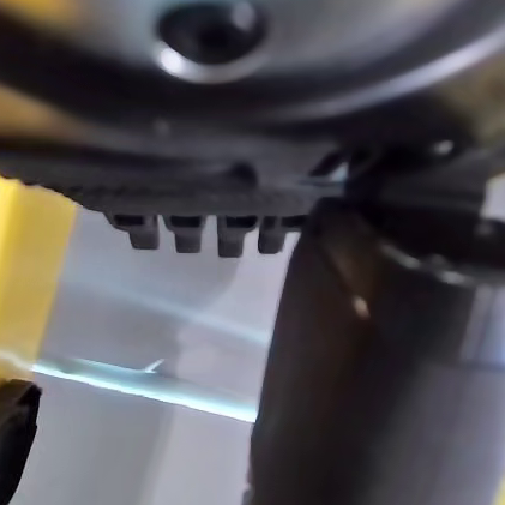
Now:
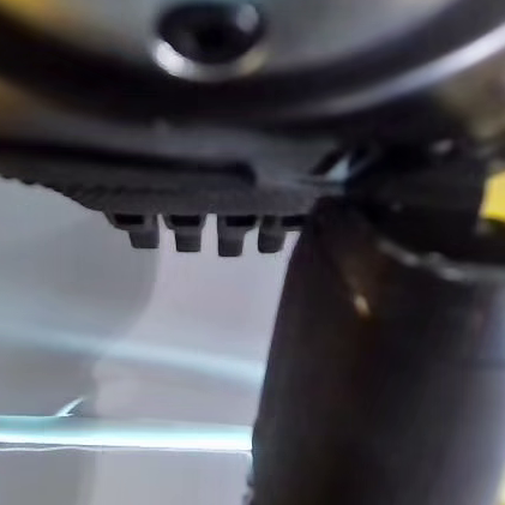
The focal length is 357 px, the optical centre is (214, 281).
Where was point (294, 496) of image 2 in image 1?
on the gripper
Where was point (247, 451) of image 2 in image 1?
hidden
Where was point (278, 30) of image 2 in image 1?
on the gripper
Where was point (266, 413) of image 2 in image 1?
on the gripper
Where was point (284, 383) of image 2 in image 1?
on the gripper
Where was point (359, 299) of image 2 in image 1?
on the gripper
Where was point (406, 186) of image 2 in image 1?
on the gripper
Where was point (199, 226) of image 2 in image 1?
on the gripper
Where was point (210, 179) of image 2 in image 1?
on the gripper
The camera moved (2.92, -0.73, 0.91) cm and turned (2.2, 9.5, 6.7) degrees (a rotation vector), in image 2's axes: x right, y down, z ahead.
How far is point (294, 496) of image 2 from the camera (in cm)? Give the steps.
Same point in image 1: it moves with the camera, so can't triangulate
Depth by eye ≈ 6.1 cm
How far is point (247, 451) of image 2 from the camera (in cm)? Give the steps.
Same point in image 1: hidden, so can't triangulate
Depth by eye ≈ 21.0 cm
